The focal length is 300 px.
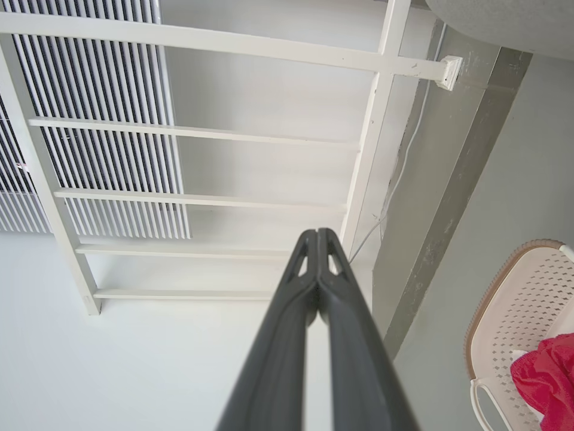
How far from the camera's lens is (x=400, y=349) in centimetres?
103.1

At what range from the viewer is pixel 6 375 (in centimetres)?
100.7

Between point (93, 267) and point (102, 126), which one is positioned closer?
point (102, 126)

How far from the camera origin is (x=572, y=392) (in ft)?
1.071

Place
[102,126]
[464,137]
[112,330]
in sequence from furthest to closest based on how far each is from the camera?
[112,330] → [102,126] → [464,137]

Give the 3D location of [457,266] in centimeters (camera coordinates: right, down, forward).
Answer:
(44.6, 13.3, 73.6)

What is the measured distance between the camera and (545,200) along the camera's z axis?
48.8 cm

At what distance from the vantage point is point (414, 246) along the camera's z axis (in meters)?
0.827

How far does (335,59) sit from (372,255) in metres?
0.756

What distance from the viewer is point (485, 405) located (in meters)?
0.593

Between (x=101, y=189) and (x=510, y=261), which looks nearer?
(x=510, y=261)

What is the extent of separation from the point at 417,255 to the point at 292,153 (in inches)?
21.13

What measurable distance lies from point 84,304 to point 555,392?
1.312 meters

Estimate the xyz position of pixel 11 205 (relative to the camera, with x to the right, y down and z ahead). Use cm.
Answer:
(-100.9, -3.6, 110.6)

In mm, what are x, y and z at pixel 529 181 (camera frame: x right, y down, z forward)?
(467, -66, 525)

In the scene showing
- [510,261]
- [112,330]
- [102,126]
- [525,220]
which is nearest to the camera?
[510,261]

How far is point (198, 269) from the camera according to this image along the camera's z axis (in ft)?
3.650

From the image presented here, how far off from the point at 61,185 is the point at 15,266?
499mm

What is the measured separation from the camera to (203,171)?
108.5 cm

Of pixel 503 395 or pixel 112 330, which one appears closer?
pixel 503 395

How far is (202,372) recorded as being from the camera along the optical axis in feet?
3.436

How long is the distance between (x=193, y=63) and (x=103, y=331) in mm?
959

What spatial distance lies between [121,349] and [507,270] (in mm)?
1172
